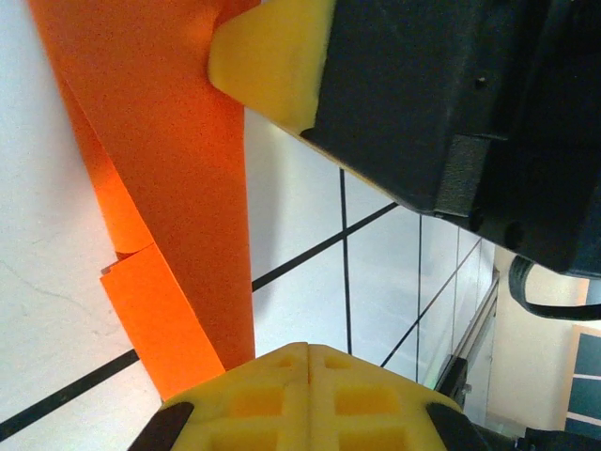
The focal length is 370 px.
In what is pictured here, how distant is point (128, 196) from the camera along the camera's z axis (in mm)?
87

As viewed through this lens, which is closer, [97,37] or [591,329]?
[97,37]

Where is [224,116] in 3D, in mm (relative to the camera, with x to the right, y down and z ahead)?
(-21, -32, 107)

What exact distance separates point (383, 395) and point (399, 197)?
4.4 cm

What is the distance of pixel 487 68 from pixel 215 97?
0.07 meters

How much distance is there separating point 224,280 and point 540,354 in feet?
2.07

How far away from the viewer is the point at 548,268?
74 millimetres

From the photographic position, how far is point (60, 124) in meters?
0.08

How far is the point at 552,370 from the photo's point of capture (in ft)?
1.85

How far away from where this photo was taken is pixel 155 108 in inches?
3.54

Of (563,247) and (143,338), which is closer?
(563,247)

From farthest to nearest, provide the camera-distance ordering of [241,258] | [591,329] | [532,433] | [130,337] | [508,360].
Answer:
[508,360] → [591,329] → [532,433] → [241,258] → [130,337]

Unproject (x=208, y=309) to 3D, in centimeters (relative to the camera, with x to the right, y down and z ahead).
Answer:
(-2.6, 2.3, 10.5)

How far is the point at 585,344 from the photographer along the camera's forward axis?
1.731ft

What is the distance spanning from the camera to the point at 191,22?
0.310 ft

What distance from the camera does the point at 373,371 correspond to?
2.95 inches

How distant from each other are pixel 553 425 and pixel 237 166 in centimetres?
71.8
